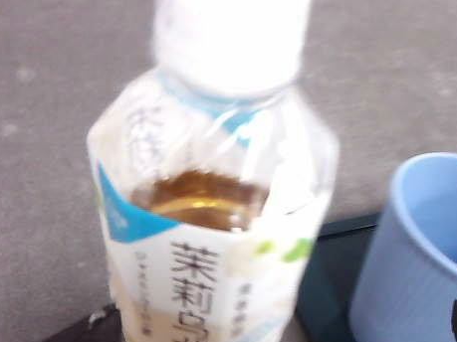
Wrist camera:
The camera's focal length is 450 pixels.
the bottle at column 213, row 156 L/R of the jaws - left
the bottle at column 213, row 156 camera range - 4 inches
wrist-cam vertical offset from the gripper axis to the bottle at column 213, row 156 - 2 inches up
